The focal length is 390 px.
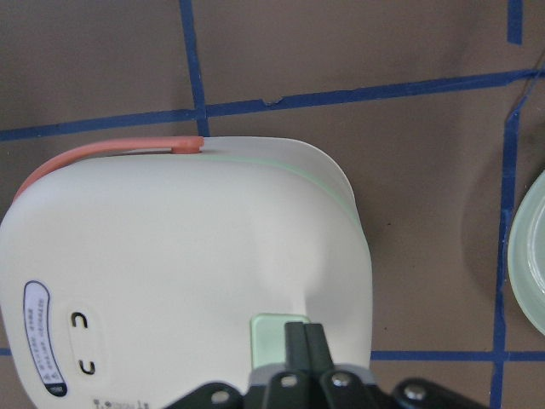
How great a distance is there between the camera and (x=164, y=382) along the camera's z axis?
0.182 meters

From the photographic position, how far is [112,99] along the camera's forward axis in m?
0.340

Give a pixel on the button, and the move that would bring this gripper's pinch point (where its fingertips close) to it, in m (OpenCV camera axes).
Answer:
[268, 335], offset (-0.015, -0.003, 0.007)

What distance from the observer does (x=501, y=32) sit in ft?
0.925

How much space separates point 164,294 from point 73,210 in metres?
0.053

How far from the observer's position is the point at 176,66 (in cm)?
32.4

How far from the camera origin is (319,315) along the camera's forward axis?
0.544ft

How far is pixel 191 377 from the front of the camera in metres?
0.180

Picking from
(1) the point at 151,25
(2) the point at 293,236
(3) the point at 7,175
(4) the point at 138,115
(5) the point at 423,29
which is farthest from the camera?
(3) the point at 7,175

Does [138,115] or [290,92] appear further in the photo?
[138,115]

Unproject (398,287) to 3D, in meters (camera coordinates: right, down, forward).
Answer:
(0.107, 0.076, 0.347)

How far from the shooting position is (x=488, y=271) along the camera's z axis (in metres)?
0.331

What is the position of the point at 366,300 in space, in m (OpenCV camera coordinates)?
(0.040, 0.045, 0.178)

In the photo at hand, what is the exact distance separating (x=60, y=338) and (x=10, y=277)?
0.037 metres

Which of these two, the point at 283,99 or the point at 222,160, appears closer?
the point at 222,160

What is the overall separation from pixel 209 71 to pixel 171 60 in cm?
3.3

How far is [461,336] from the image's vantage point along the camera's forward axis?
1.150 feet

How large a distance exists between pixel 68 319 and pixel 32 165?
250mm
